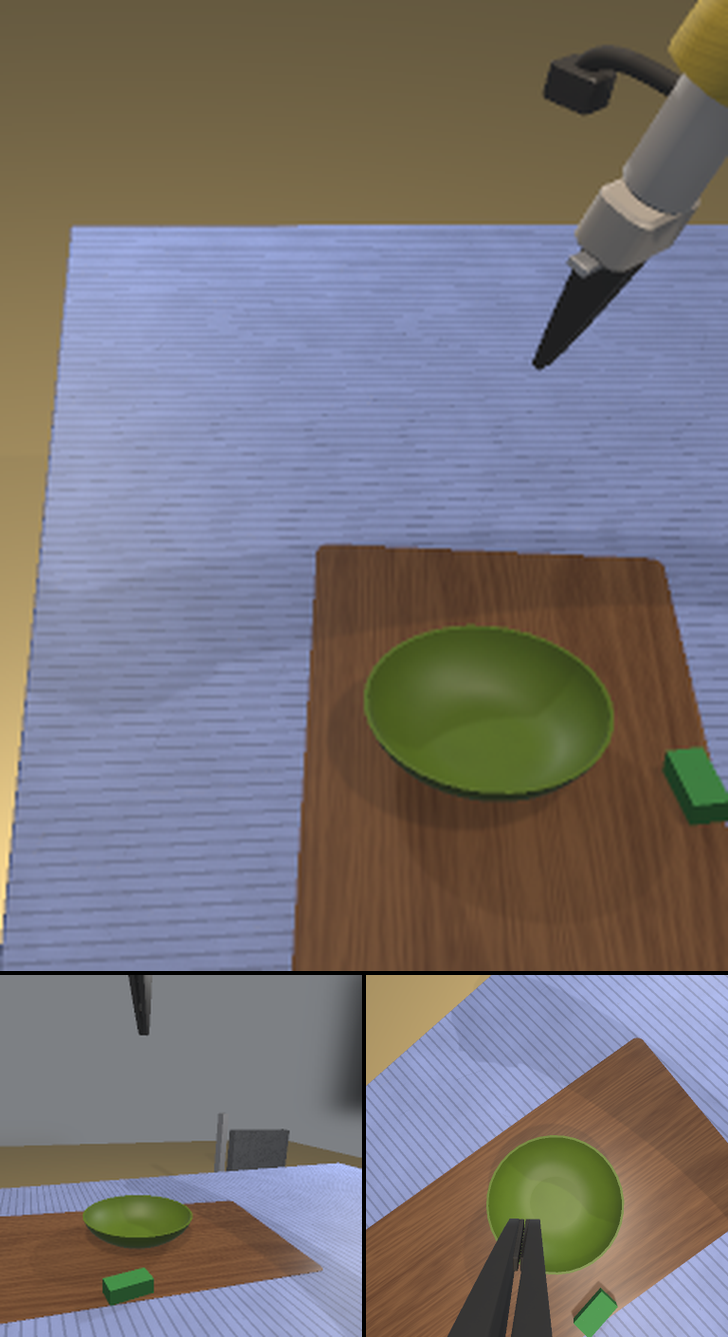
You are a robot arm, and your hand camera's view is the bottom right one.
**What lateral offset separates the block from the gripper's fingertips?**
74 mm to the right.

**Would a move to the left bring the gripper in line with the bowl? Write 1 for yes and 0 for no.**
0

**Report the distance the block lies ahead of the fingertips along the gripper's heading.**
Approximately 232 mm.

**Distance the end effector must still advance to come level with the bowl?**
Approximately 308 mm.

